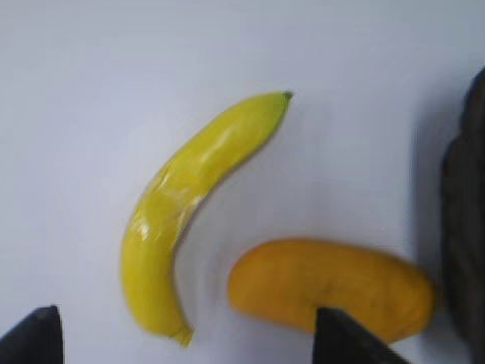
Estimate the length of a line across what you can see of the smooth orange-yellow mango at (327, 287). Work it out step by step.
True size ~ 12.3 cm
Opposite edges: (230, 276), (434, 301)
Apparent size = sqrt((434 - 230)**2 + (301 - 276)**2) = 206 px
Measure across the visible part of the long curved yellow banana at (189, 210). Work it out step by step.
True size ~ 14.9 cm
Opposite edges: (141, 326), (233, 105)
Apparent size = sqrt((233 - 141)**2 + (326 - 105)**2) = 239 px
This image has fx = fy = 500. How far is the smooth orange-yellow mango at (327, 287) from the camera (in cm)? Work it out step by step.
Distance = focal length * true size / apparent size = 500 * 12.3 / 206 = 29.9 cm
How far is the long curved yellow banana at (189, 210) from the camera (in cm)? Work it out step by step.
Distance = focal length * true size / apparent size = 500 * 14.9 / 239 = 31.2 cm
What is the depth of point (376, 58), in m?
0.332
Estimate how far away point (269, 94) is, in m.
0.317
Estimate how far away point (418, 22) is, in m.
0.333
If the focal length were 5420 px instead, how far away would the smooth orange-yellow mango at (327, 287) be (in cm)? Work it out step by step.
Distance = focal length * true size / apparent size = 5420 * 12.3 / 206 = 323.6 cm
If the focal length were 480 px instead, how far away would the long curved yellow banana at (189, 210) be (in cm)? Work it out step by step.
Distance = focal length * true size / apparent size = 480 * 14.9 / 239 = 29.9 cm
